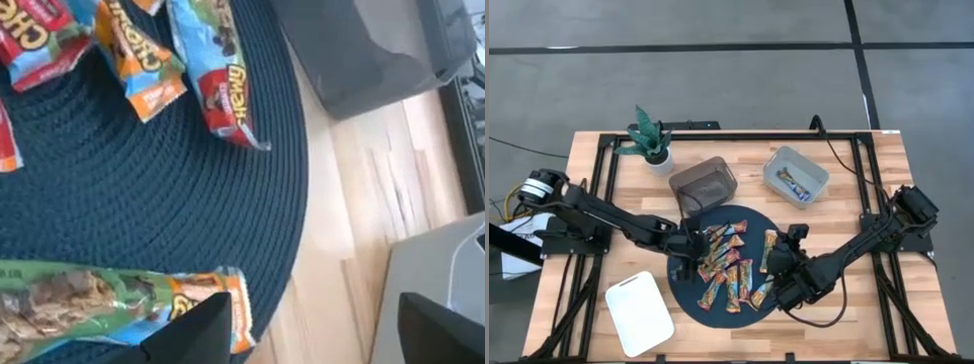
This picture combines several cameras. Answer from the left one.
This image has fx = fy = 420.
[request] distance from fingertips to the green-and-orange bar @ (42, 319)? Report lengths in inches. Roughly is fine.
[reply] roughly 4 inches
